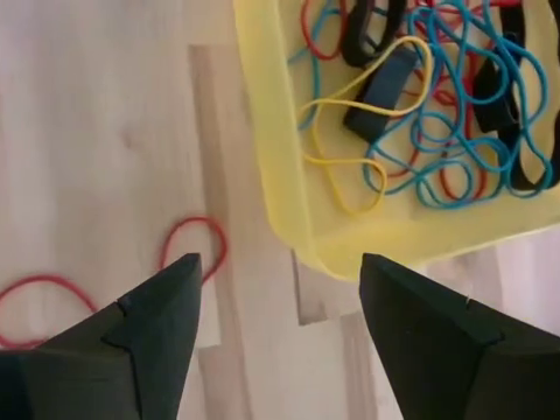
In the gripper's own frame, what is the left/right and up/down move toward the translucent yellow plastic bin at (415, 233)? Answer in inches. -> It's 3.4 in to the right and 1.5 in down in the gripper's frame.
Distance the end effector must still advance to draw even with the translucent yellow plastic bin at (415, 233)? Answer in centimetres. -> About 11.4 cm.
